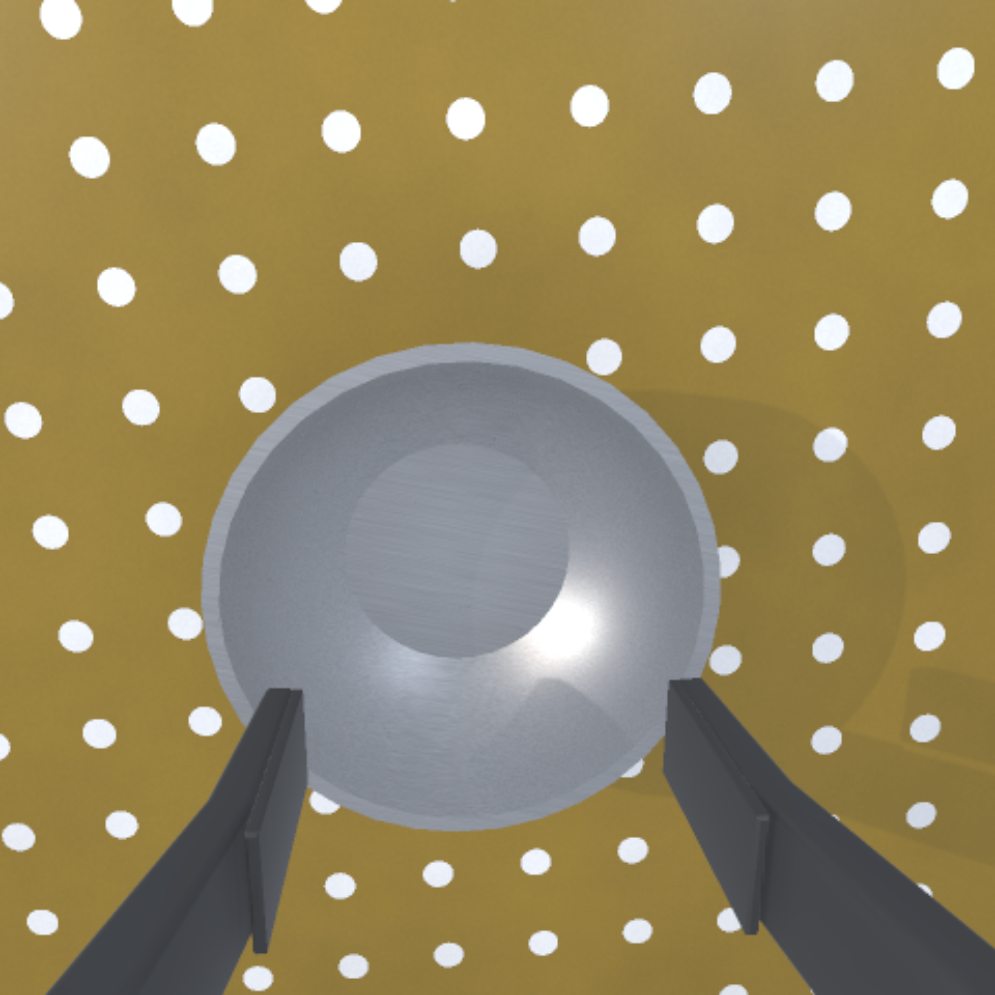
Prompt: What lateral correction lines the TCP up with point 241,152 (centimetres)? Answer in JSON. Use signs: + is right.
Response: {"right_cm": -4}

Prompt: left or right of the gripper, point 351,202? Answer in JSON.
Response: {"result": "left"}

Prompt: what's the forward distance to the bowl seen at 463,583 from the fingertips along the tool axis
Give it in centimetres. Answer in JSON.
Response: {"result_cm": 4}

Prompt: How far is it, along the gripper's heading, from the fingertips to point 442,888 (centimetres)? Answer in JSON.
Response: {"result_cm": 4}

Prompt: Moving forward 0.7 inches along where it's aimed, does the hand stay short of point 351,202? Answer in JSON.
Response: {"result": true}

